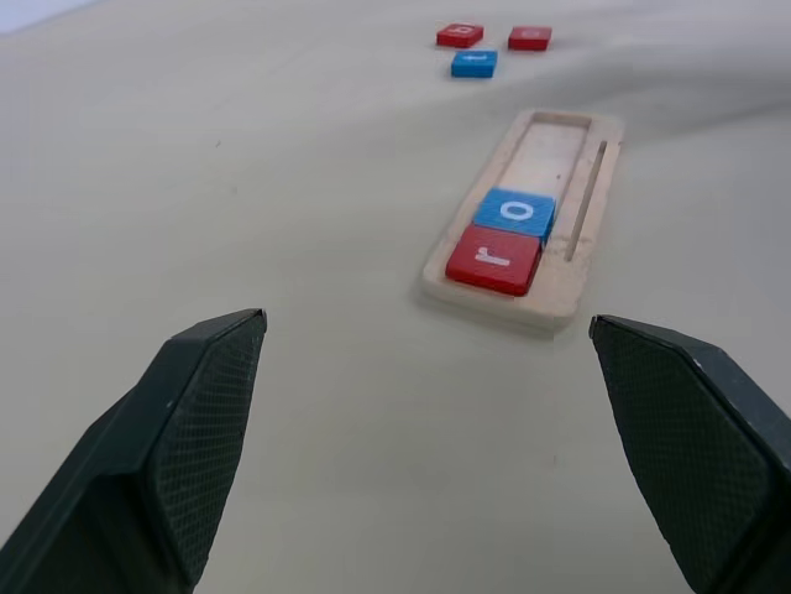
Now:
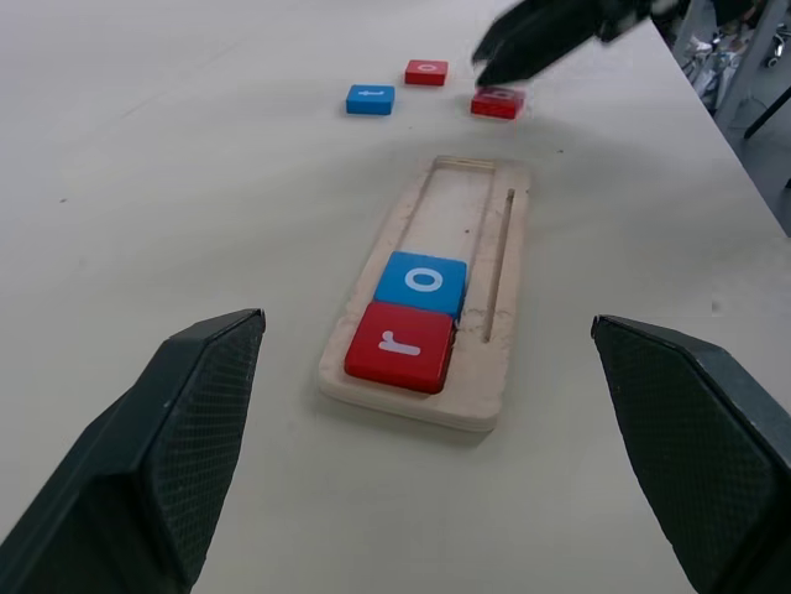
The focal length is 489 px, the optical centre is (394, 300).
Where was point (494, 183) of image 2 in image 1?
[588, 137]
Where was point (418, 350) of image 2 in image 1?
[508, 262]
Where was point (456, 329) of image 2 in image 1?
[542, 250]
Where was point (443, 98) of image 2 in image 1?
[544, 60]
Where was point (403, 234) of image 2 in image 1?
[500, 175]
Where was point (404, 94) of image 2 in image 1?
[506, 58]
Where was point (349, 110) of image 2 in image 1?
[454, 74]
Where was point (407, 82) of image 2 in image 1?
[510, 47]
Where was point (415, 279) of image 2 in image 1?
[509, 209]
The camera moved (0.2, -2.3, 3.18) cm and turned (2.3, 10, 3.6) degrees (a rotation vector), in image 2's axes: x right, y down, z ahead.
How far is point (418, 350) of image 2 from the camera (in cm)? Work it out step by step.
Match in image 1: (508, 262)
Lens distortion: small
Without the rotation = (508, 262) rotated by (-2.3, -10, -3.6) degrees = (419, 278)
Shift in y = 278 - 350 = -72 px
Pixels from centre = 278 - 300 = -22 px
Depth = (focal length * move down - pixels from centre * move ahead) / shift = (489 * (-2.3) - (-22) * 3.18) / (-72) = (-1124.7 - (-69.96)) / (-72) = -1054.74 / (-72) = 14.6 cm
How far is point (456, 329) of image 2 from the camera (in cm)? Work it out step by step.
Match in image 1: (542, 250)
Lens distortion: small
Without the rotation = (542, 250) rotated by (-2.3, -10, -3.6) degrees = (450, 265)
Shift in y = 265 - 329 = -64 px
Pixels from centre = 265 - 300 = -35 px
Depth = (focal length * move down - pixels from centre * move ahead) / shift = (489 * (-2.3) - (-35) * 3.18) / (-64) = (-1124.7 - (-111.3)) / (-64) = -1013.4 / (-64) = 15.8 cm
